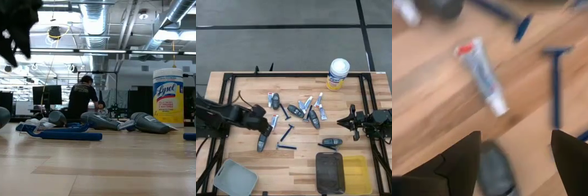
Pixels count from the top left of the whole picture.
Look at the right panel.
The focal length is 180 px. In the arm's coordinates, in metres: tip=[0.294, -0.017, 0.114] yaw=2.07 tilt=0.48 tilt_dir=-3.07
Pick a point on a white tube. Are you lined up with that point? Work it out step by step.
White tube: pixel (481, 73)
Going straight down, the gripper lands at: (488, 126)
Error right in the picture: about -0.012 m
Error up in the picture: about 0.065 m
Picture right, in the arm's axes = (cos(yaw), sin(yaw)) = (cos(2.07), sin(2.07)) = (-0.479, 0.878)
Picture up, in the arm's axes = (-sin(yaw), cos(yaw)) = (-0.878, -0.479)
Move = error right * picture right + error up * picture up = -0.012 * (-0.479, 0.878) + 0.065 * (-0.878, -0.479) = (-0.051, -0.042) m
Goal = tip + move = (0.294, -0.017) + (-0.051, -0.042) = (0.243, -0.059) m
Distance to move = sqrt((-0.051)^2 + (-0.042)^2) = 0.066 m
Lined up (within 0.02 m)? 0.066 >= 0.02, so no
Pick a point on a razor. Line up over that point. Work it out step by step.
Razor: pixel (555, 84)
Going straight down, the gripper lands at: (488, 126)
Error right in the picture: about 0.092 m
Error up in the picture: about 0.057 m
Picture right, in the arm's axes = (cos(yaw), sin(yaw)) = (cos(2.07), sin(2.07)) = (-0.479, 0.878)
Picture up, in the arm's axes = (-sin(yaw), cos(yaw)) = (-0.878, -0.479)
Move = error right * picture right + error up * picture up = 0.092 * (-0.479, 0.878) + 0.057 * (-0.878, -0.479) = (-0.094, 0.053) m
Goal = tip + move = (0.294, -0.017) + (-0.094, 0.053) = (0.200, 0.036) m
Distance to move = sqrt((-0.094)^2 + 0.053^2) = 0.108 m
Lined up already (within 0.02 m)? 0.108 >= 0.02, so no
